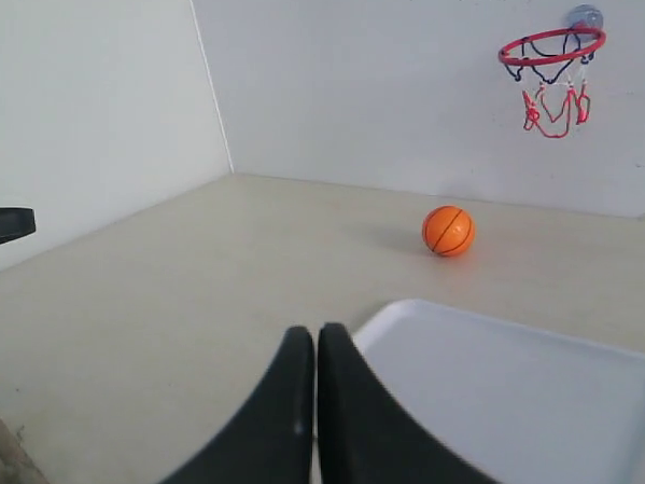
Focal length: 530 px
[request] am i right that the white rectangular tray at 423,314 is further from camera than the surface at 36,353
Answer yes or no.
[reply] No.
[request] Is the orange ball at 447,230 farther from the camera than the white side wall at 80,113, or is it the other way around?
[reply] white side wall
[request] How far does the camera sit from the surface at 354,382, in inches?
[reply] 3.6
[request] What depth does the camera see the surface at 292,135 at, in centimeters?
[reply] 101.8
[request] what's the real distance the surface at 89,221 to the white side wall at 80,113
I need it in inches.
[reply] 7.8
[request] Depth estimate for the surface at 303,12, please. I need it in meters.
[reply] 0.879
